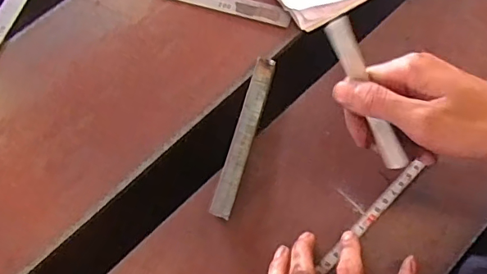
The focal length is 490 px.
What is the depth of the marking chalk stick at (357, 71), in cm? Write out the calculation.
Edge pixels: (334, 20), (398, 169)
Physical size ≈ 11.2 cm
Size in the image = sqrt((398 - 334)^2 + (169 - 20)^2) = 162 px
Distance from the camera = focal length * physical size / size in the image = 490 * 11.2 / 162 = 33.9 cm
